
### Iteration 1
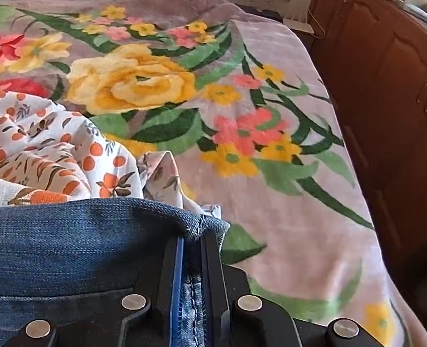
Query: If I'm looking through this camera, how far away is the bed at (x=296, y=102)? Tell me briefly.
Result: 28.5 inches or so.
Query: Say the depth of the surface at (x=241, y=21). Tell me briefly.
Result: Estimated at 38.0 inches.
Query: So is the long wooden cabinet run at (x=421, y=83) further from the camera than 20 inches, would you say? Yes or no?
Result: Yes

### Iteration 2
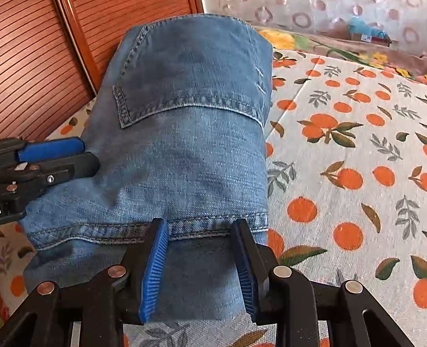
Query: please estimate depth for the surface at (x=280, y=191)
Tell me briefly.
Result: Estimated at 6.5 inches.
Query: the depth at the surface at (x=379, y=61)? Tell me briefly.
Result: 31.8 inches, roughly.
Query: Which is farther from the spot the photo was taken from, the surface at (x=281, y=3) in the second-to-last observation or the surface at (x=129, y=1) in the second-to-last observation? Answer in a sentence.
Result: The surface at (x=281, y=3) in the second-to-last observation is further away.

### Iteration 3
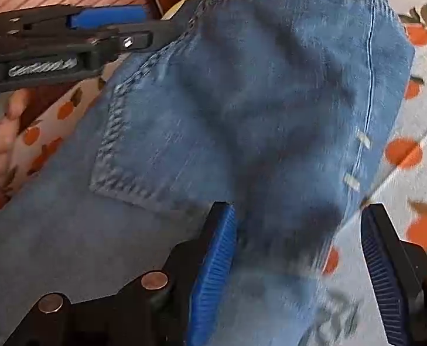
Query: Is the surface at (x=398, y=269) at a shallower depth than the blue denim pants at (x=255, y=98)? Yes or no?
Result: Yes
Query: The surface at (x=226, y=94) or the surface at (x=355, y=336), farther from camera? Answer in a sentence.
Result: The surface at (x=226, y=94), it's more distant.
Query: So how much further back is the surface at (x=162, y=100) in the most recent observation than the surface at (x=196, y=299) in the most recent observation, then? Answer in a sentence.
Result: I'd say 4.0 inches.
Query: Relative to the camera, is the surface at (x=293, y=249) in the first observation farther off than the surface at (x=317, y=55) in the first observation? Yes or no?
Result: No
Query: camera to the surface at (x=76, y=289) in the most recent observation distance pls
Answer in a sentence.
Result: It's about 5.1 inches away.
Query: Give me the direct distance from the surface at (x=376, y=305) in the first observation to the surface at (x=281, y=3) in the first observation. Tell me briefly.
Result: approx 65.9 inches
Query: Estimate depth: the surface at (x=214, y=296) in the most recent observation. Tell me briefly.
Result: 3.5 inches from the camera.
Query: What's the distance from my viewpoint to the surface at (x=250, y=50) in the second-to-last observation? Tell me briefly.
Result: 7.3 inches or so.
